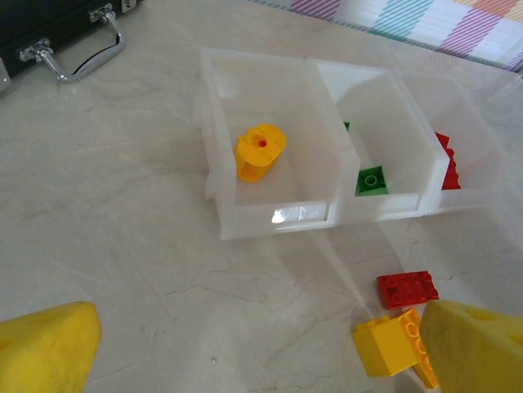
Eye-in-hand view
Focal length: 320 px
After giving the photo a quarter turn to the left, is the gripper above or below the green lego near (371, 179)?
below
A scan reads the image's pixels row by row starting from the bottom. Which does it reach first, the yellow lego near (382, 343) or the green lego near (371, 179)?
the yellow lego
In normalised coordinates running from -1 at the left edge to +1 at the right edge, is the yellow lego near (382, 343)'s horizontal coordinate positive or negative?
positive
